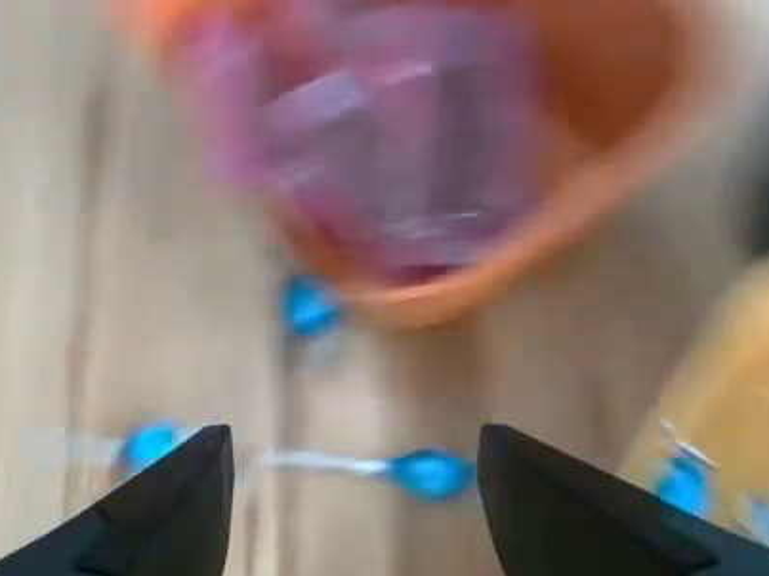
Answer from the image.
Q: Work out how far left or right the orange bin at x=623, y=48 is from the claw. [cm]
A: right by 10.0 cm
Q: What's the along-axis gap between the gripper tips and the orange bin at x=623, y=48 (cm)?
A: 14.3 cm
